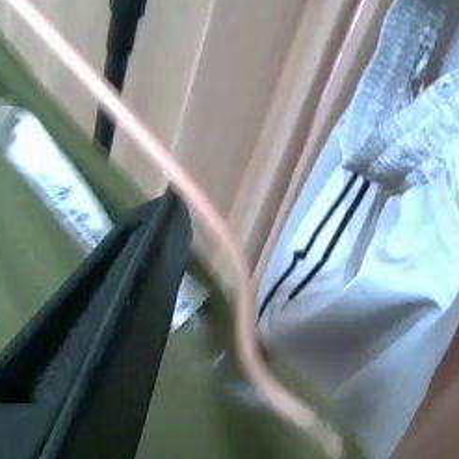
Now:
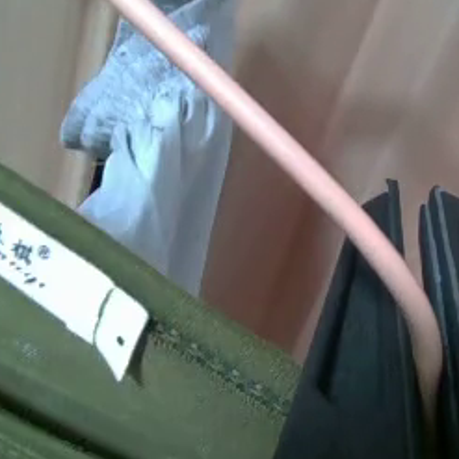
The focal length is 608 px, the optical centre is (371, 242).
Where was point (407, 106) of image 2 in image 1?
out of view
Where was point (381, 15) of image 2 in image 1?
out of view
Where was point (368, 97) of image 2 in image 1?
out of view
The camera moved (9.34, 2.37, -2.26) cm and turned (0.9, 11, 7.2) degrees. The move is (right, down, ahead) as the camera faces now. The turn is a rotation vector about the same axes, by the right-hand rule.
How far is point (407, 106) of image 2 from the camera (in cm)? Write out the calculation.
Same point in image 1: out of view, so can't triangulate
Depth ≈ 60.7 cm
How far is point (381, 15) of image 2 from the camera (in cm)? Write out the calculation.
Same point in image 1: out of view, so can't triangulate
Depth ≈ 56.5 cm
